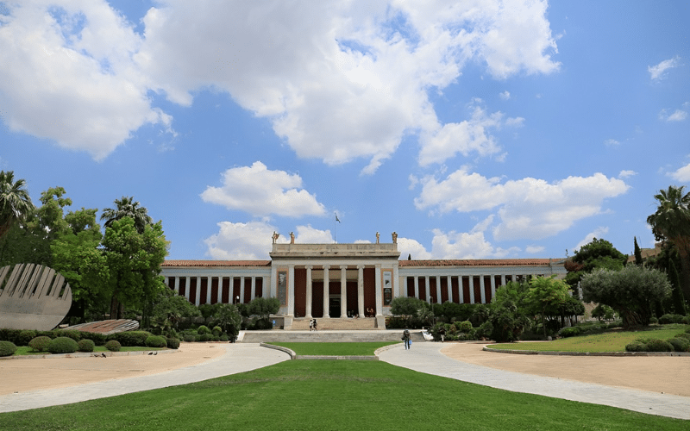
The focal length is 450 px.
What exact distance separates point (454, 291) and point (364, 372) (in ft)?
191

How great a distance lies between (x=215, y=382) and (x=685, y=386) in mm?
12542

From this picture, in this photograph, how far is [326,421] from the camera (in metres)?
6.75

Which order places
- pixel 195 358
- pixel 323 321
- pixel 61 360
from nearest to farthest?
1. pixel 61 360
2. pixel 195 358
3. pixel 323 321

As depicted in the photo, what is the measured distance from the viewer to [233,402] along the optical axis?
8578 mm

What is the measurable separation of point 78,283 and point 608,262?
5707cm

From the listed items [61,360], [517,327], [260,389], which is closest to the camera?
[260,389]

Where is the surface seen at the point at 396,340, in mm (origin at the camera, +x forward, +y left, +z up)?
(41562, -4703, -11499)

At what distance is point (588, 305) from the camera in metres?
63.1

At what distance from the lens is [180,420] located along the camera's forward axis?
690 centimetres

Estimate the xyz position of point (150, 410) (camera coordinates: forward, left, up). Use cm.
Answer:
(778, 334, -335)

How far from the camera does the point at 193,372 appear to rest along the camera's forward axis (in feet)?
54.1

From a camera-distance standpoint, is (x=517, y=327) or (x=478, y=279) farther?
(x=478, y=279)

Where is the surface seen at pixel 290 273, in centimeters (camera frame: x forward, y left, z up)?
(6606, 798, -848)

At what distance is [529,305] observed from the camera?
41.3 metres

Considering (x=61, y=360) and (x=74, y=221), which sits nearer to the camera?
(x=61, y=360)

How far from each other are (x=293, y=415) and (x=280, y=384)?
4754 millimetres

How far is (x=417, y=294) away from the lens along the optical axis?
6881cm

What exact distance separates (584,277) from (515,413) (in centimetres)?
3411

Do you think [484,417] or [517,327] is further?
[517,327]

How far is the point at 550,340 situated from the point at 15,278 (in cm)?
3633

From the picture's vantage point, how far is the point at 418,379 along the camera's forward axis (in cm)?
1310

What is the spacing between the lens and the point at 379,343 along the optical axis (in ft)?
123
